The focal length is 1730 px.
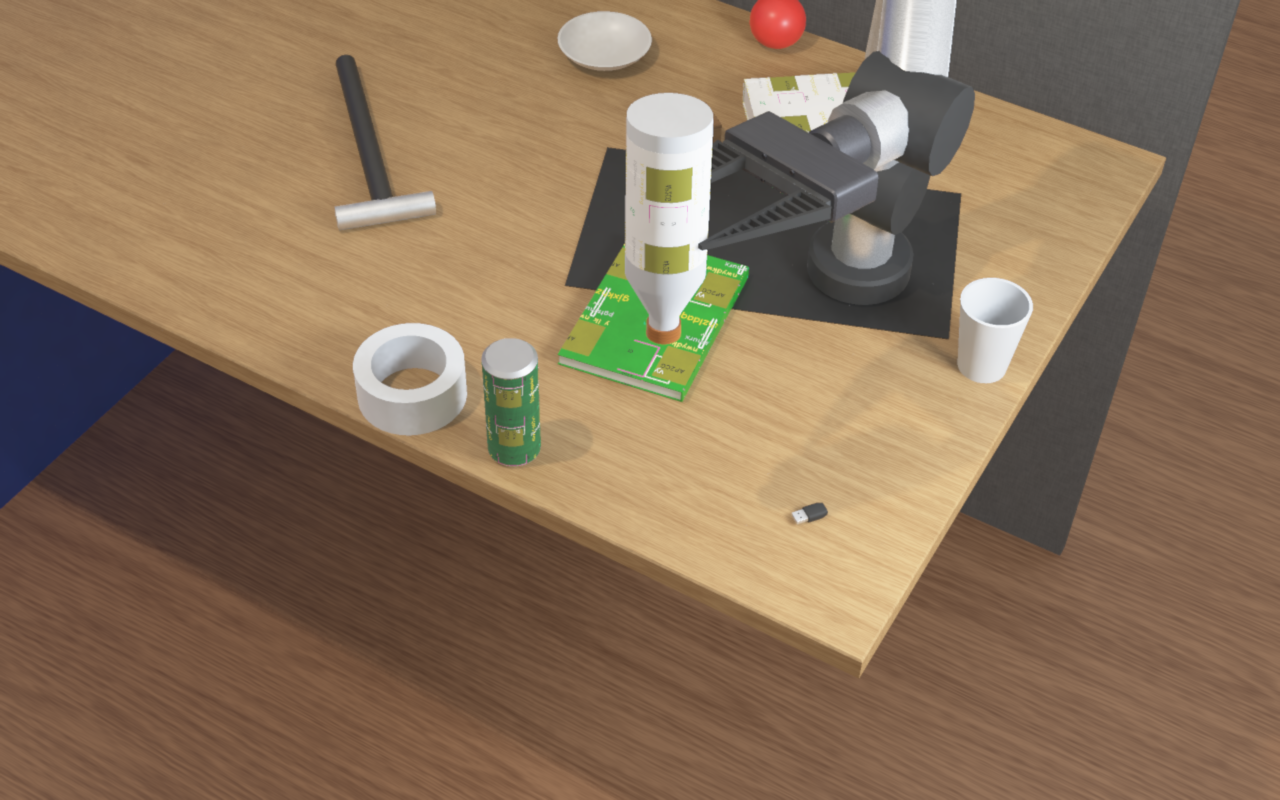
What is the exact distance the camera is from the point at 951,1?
5.201ft

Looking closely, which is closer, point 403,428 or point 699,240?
point 699,240

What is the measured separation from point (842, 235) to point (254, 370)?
63.4 cm

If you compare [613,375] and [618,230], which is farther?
[618,230]

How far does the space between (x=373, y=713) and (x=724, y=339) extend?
3.270ft

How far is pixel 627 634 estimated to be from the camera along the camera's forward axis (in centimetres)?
264.2

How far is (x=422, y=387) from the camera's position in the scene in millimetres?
1718

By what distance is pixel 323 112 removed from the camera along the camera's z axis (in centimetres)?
208.8

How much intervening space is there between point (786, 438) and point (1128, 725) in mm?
1079

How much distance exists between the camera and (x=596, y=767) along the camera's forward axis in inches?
97.83

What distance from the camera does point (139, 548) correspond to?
8.979 feet

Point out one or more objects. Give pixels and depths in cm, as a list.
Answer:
- book (624,341): 181.2 cm
- bottle (667,205): 137.9 cm

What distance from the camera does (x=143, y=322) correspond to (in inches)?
72.91

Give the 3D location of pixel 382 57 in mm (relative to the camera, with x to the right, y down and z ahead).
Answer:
(-321, -427, 2165)

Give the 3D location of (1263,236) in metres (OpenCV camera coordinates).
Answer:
(1.182, -0.310, 3.290)

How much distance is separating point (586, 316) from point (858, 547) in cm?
39.5

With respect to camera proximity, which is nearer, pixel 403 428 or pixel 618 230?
pixel 403 428

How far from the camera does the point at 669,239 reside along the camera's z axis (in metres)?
1.400
